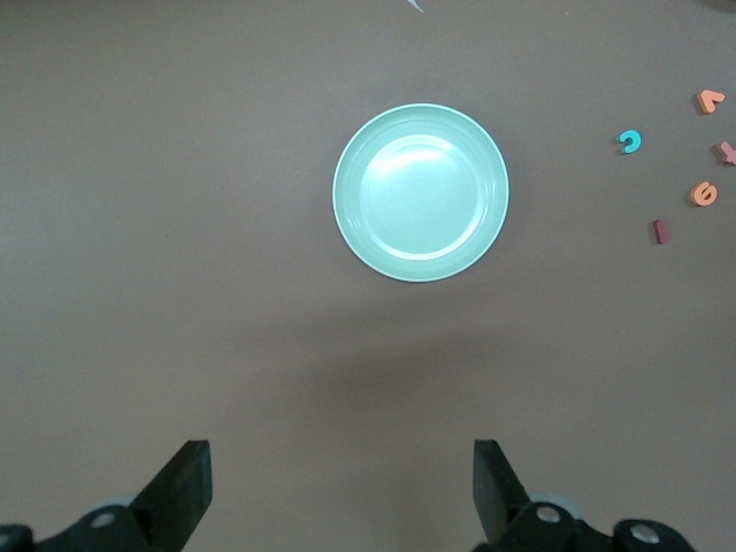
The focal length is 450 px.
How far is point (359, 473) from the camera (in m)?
0.584
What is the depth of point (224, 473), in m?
0.589
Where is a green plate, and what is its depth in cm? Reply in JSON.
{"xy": [420, 190], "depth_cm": 51.8}
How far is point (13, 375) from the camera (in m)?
0.574
